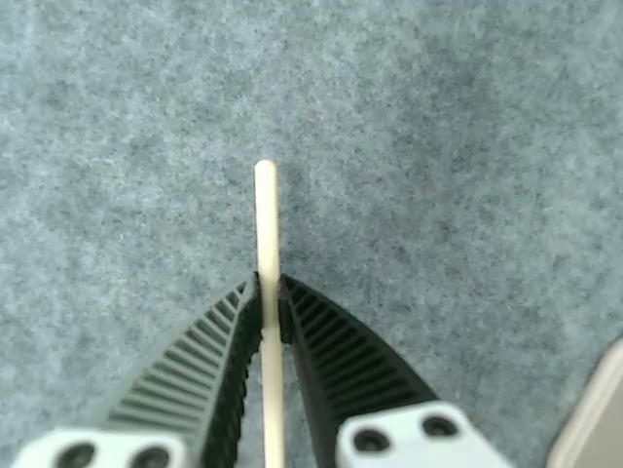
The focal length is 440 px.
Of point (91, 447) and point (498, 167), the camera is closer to point (91, 447).
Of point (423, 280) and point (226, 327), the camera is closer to point (226, 327).
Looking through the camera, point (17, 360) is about 13.4cm away.
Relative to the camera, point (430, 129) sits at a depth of 14.4cm.
